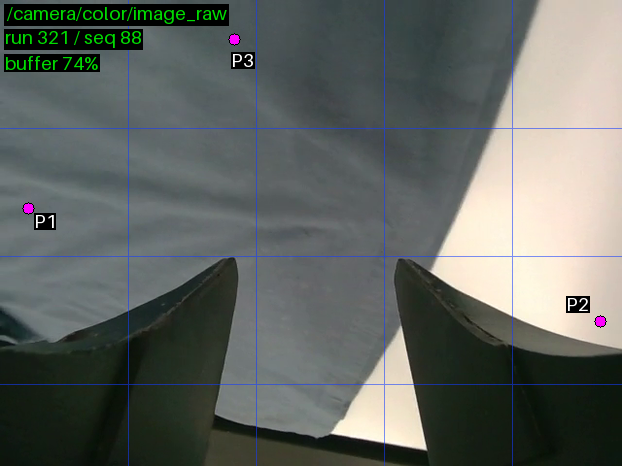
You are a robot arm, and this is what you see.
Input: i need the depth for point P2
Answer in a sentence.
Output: The camera is 0.205 metres from point P2.
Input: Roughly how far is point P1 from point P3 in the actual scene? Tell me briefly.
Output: Best guess: 0.214 metres.
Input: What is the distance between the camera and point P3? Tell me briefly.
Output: Close to 0.178 metres.
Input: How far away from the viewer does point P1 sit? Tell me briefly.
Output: 0.279 metres.
